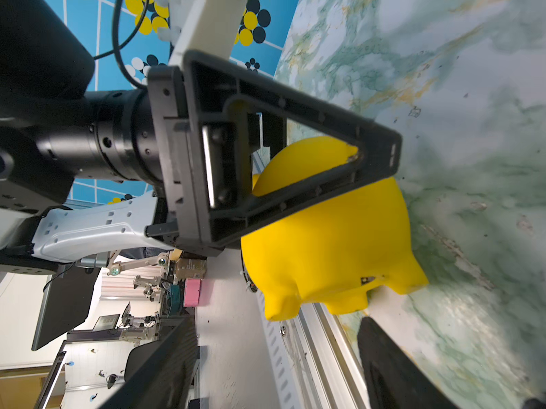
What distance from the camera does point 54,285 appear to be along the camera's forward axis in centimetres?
59.4

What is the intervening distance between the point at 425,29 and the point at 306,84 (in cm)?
16.6

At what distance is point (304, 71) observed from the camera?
1.077ft

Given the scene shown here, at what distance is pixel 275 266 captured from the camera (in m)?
0.119

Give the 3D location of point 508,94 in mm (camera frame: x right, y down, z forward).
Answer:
(123, -54, 119)

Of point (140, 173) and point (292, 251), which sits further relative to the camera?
point (140, 173)

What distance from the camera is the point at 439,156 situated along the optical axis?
14.5cm

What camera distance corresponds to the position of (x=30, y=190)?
0.468 ft

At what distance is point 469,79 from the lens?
137mm

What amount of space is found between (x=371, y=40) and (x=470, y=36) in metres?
0.094

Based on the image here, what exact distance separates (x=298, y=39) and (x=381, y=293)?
37.3 centimetres

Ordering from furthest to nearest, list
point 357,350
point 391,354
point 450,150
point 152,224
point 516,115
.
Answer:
point 152,224
point 357,350
point 450,150
point 516,115
point 391,354

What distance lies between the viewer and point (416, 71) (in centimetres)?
16.9

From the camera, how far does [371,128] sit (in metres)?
0.086

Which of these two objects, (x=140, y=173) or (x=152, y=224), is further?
(x=152, y=224)

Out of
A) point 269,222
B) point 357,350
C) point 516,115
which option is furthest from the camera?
point 357,350

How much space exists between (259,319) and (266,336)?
0.028 meters

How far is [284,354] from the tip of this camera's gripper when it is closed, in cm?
19.3

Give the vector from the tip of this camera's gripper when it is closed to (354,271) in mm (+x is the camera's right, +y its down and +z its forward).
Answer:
(40, -18, 17)

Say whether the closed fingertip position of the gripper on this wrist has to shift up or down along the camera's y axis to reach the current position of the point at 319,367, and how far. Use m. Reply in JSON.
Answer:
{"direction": "down", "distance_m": 0.087}

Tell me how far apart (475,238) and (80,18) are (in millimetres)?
629

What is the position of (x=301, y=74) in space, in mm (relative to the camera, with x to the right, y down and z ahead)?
(43, -179, 335)

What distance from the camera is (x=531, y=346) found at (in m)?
0.099

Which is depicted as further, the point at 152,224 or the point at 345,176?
the point at 152,224

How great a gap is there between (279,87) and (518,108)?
4.99 inches

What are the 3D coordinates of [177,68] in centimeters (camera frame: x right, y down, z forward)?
(-3.8, -5.1, 9.0)

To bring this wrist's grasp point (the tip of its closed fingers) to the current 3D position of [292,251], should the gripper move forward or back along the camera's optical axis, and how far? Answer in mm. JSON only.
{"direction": "forward", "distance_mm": 17}
